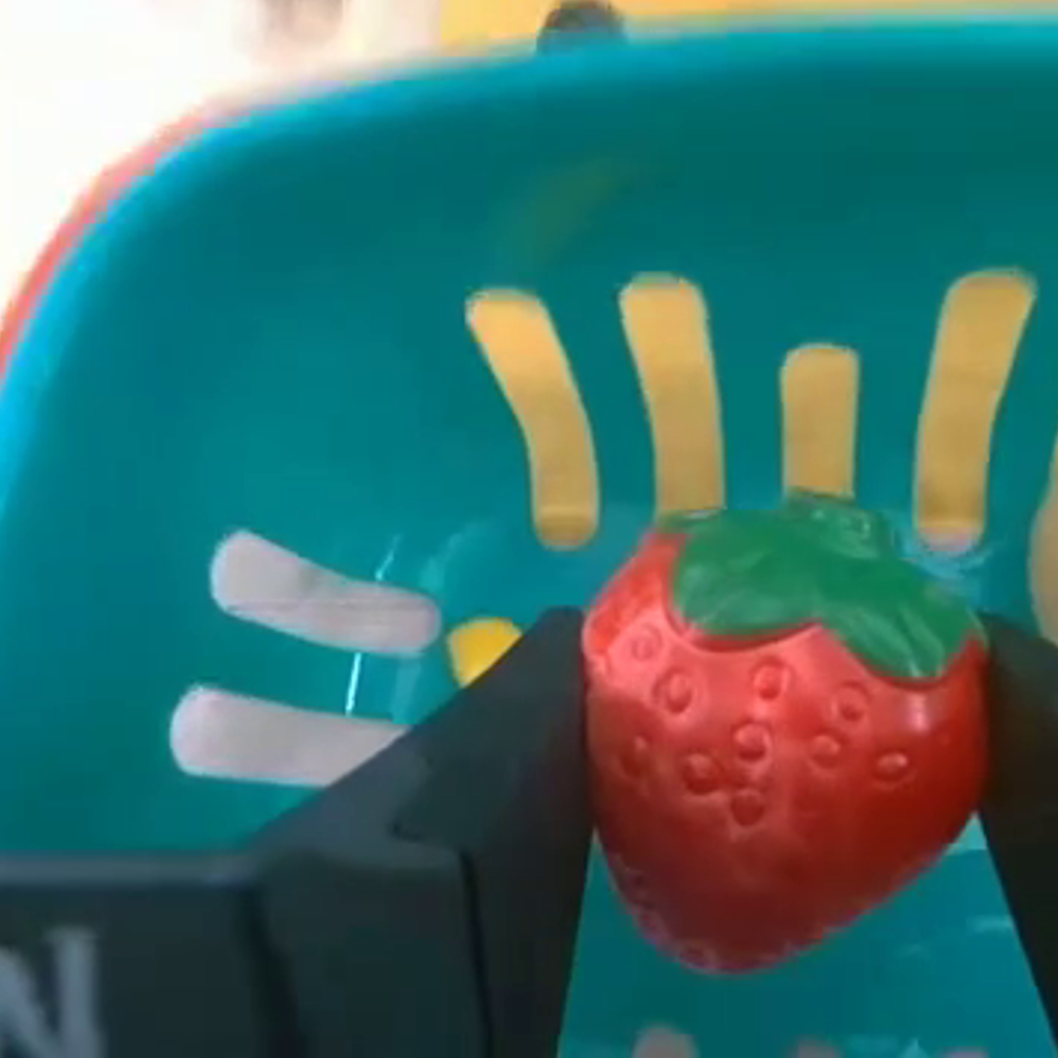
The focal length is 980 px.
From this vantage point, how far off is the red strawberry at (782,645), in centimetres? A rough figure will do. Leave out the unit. 9
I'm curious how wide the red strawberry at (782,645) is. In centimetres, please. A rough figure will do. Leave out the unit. 4
